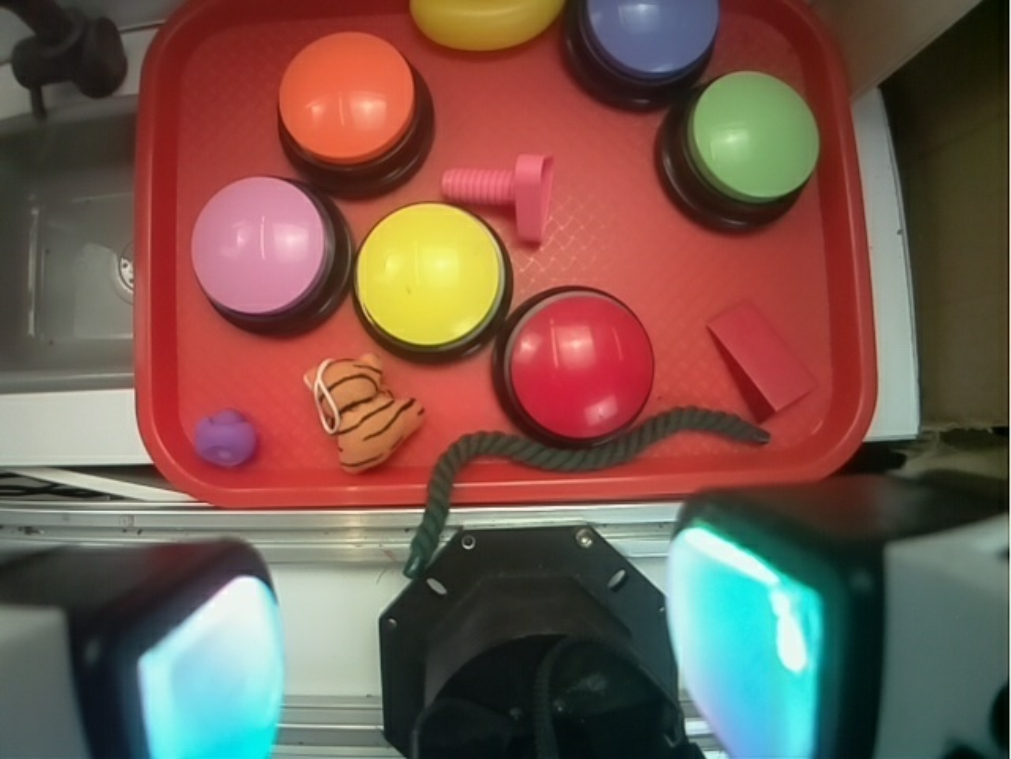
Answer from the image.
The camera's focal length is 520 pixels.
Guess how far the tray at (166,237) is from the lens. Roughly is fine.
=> Approx. 294 mm.
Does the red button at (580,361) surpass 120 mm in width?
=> No.
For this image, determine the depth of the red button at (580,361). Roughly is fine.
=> Approx. 257 mm.
